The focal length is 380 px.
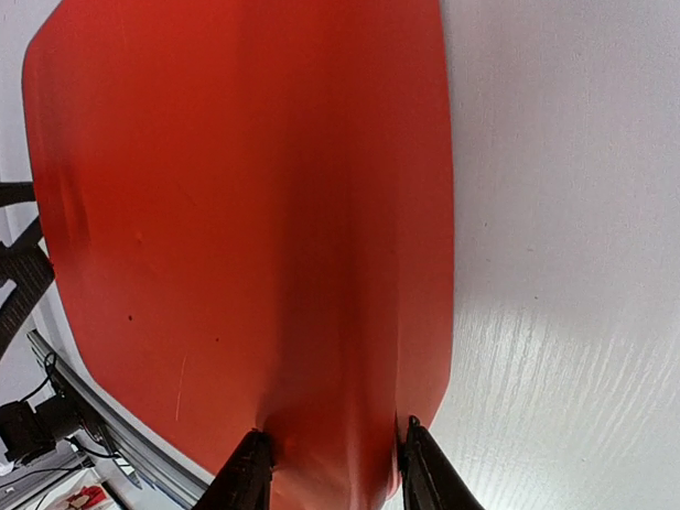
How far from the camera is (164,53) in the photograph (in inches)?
3.01

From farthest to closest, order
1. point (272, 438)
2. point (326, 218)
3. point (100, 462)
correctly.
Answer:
point (100, 462)
point (272, 438)
point (326, 218)

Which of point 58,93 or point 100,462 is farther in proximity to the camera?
point 100,462

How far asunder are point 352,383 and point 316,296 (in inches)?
0.77

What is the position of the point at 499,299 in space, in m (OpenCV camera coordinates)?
(0.053, 0.015, 0.117)

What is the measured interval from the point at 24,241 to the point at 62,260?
4.1cm

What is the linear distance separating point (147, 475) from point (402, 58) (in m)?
0.499

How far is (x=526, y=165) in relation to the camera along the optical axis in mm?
101

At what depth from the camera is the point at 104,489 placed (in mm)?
609

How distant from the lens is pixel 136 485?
1.406 ft

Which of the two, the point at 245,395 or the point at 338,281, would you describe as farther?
the point at 245,395

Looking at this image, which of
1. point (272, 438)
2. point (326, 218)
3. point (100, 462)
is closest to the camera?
point (326, 218)

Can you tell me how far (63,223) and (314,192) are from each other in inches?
5.20

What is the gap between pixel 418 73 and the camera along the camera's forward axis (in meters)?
0.080

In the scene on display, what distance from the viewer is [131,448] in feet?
1.202

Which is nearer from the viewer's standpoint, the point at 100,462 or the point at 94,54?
the point at 94,54

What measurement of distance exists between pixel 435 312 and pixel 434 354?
0.046ft

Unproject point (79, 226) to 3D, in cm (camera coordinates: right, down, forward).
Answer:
(-10.1, -1.1, 12.3)

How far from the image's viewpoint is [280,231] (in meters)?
0.073

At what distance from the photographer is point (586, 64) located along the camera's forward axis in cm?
8.1

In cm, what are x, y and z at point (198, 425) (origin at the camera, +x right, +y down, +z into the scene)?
(-4.8, 5.8, 11.5)

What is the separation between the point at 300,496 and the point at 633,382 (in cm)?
11.6

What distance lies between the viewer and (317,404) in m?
0.080
